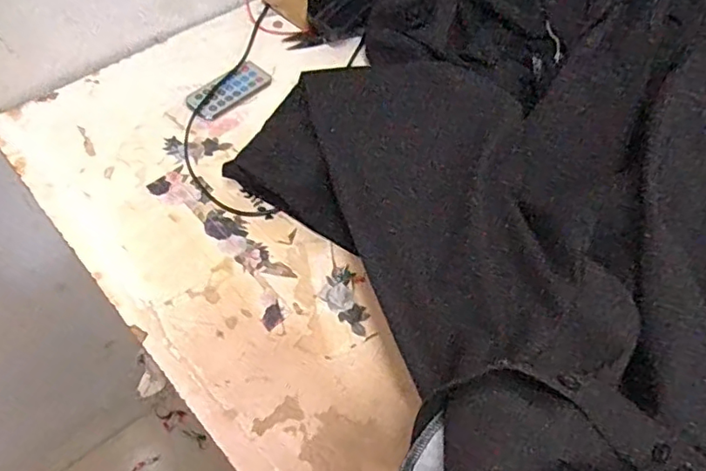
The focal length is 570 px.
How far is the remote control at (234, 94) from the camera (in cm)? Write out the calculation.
Edge pixels: (190, 110), (261, 68)
Actual span across the view: about 8.1 cm
Span in the image = sqrt((261 - 190)^2 + (110 - 68)^2) = 82 px
Depth = focal length * actual span / span in the image = 570 * 8.1 / 82 = 56.3 cm
